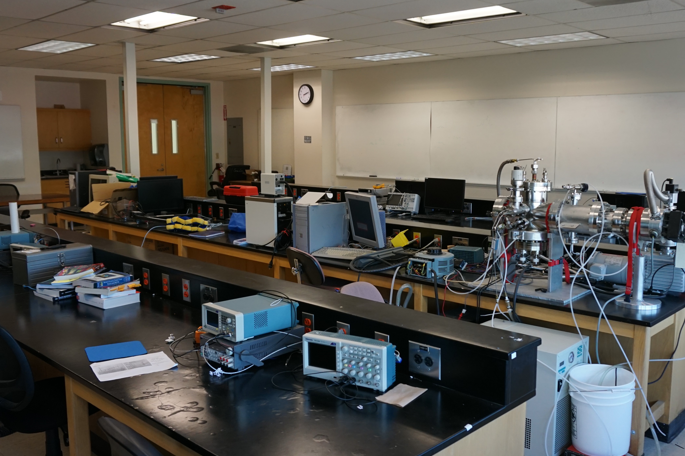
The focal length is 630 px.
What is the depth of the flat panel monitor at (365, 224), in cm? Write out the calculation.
Edges: (362, 193), (371, 246)
Physical size ≈ 36.5 cm
Apparent size = √((371 − 362)² + (246 − 193)²) = 54 px
Distance from the camera = focal length × physical size / apparent size = 630 × 36.5 / 54 = 425.8 cm
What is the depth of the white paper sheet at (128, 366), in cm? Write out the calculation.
Edges: (94, 373), (172, 360)
Physical size ≈ 26.6 cm
Apparent size = √((172 − 94)² + (373 − 360)²) = 79 px
Distance from the camera = focal length × physical size / apparent size = 630 × 26.6 / 79 = 212.1 cm
